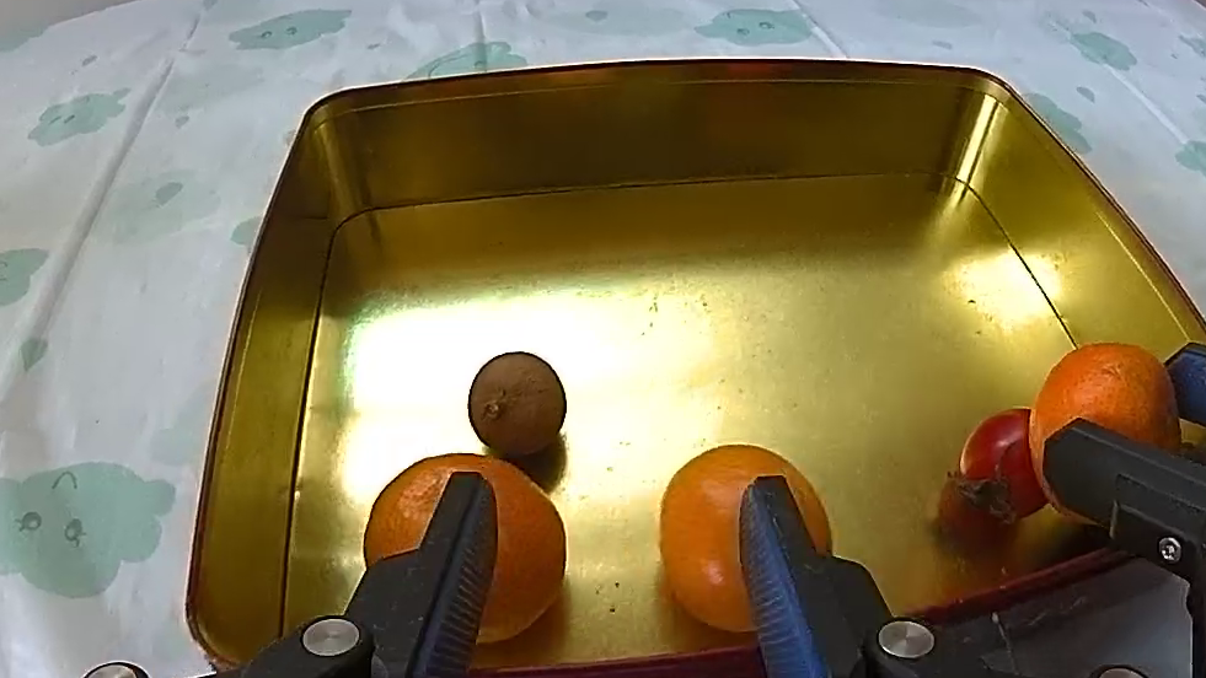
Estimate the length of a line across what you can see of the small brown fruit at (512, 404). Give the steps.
Actual span ~ 2.3 cm
Opposite edges: (469, 404), (566, 404)
Span in pixels = 566 - 469 = 97 px
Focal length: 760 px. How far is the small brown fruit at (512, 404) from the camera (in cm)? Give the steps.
Distance from the camera = focal length * actual span / span in pixels = 760 * 2.3 / 97 = 18.0 cm
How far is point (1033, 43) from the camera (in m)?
0.377
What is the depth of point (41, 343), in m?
0.205
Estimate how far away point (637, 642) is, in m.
0.154
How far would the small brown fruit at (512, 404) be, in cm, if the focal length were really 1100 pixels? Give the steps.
Distance from the camera = focal length * actual span / span in pixels = 1100 * 2.3 / 97 = 26.1 cm
